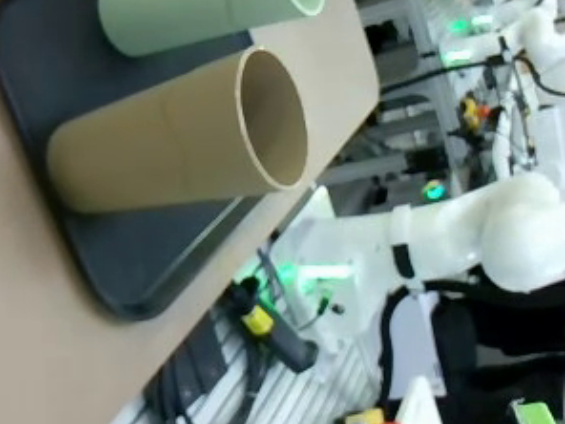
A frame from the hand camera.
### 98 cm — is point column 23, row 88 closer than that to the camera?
yes

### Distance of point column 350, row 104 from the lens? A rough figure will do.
95 cm

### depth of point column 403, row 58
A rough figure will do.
214 cm

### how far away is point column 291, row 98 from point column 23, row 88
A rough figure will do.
17 cm

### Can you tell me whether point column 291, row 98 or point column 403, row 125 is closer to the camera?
point column 291, row 98

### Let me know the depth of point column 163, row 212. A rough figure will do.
53 cm

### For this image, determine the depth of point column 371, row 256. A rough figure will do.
114 cm

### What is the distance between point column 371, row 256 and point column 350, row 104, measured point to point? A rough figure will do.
30 cm

